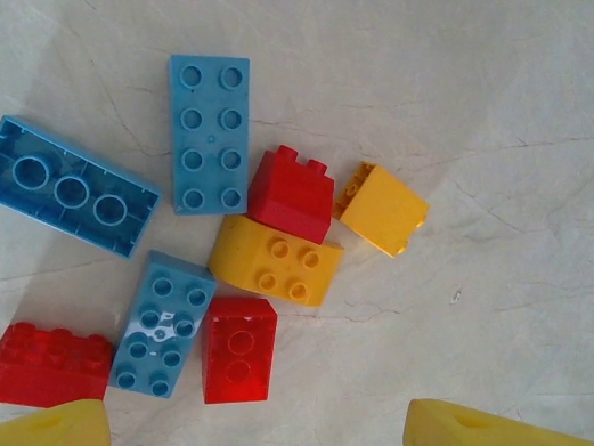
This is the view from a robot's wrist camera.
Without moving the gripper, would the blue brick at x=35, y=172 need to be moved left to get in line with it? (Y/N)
N.
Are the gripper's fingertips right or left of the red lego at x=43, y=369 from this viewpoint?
Right.
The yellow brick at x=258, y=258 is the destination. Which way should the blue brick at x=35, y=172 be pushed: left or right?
Right.
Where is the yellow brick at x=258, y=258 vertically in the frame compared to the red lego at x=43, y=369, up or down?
Up.
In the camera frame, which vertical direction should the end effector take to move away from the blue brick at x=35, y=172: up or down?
Down.
